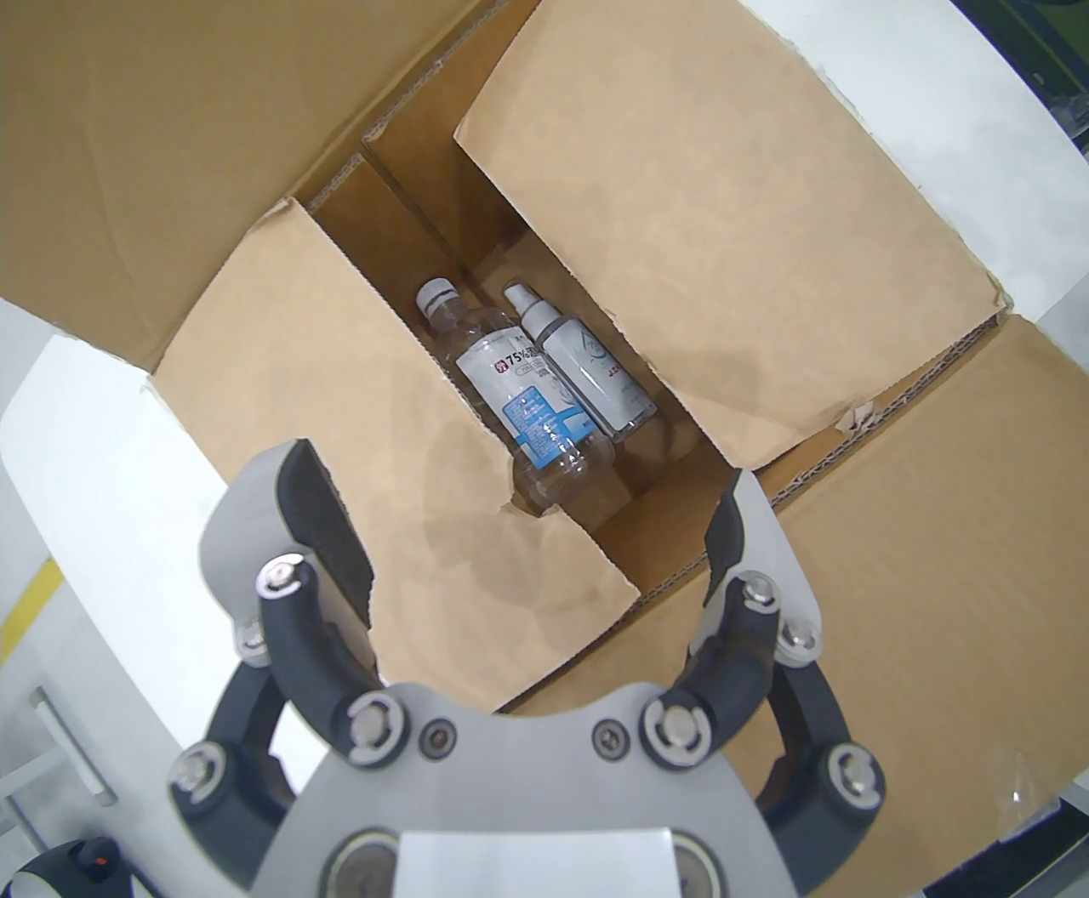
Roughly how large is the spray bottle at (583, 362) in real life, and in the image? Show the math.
Real size ≈ 13.9 cm
Edges: (516, 282), (638, 427)
Size in the image = sqrt((638 - 516)^2 + (427 - 282)^2) = 189 px
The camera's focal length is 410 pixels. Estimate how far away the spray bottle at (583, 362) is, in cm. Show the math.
Depth = focal length * real size / size in the image = 410 * 13.9 / 189 = 30.2 cm
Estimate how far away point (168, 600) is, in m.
0.343
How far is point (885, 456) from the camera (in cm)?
14.0
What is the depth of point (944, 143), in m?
0.266
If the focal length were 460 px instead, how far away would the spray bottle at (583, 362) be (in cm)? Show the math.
Depth = focal length * real size / size in the image = 460 * 13.9 / 189 = 33.8 cm
